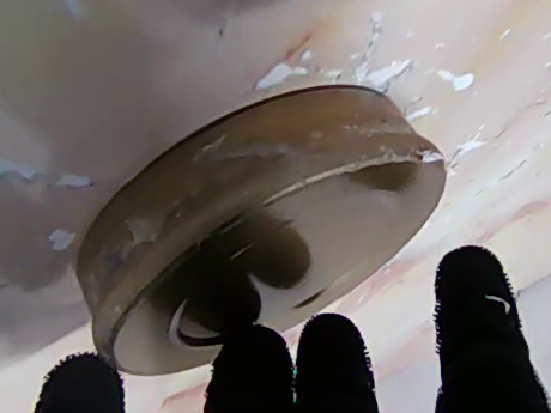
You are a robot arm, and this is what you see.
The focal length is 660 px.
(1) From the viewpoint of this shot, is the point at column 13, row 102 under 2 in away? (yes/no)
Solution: No.
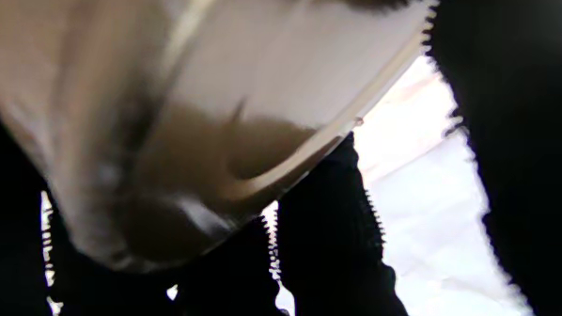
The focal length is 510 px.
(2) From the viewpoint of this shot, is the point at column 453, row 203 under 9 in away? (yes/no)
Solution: No.
